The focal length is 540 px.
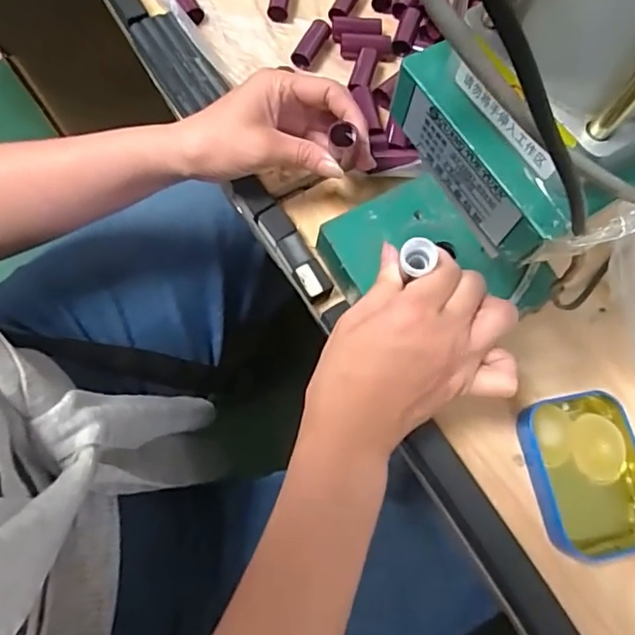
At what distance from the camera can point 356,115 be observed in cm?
35.5

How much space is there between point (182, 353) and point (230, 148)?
0.243m

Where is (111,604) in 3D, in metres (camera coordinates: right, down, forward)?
(-0.123, 0.166, 0.370)

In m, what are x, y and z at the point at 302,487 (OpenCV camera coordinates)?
(-0.007, 0.087, 0.315)

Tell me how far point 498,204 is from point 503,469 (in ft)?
0.775

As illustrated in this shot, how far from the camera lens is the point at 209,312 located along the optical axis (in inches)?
21.93

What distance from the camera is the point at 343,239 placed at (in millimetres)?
374

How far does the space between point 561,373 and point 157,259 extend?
0.366 metres

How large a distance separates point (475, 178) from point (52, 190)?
305mm

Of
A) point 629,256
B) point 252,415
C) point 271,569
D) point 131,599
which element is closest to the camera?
point 271,569

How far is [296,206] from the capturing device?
0.425 metres

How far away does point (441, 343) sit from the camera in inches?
11.83

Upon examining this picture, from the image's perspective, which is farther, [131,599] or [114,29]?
[114,29]

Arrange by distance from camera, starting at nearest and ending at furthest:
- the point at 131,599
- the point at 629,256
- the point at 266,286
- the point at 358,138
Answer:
the point at 358,138, the point at 629,256, the point at 131,599, the point at 266,286

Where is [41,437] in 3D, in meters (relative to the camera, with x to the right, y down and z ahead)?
(-0.150, 0.061, 0.321)

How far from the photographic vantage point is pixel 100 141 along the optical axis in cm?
37.4

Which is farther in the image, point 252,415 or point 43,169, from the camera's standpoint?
point 252,415

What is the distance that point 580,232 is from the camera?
0.184 meters

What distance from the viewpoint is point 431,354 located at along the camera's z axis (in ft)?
0.984

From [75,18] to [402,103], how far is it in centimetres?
74.5

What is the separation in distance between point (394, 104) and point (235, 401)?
25.42 inches

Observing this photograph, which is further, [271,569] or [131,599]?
[131,599]

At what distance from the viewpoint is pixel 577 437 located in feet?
1.245
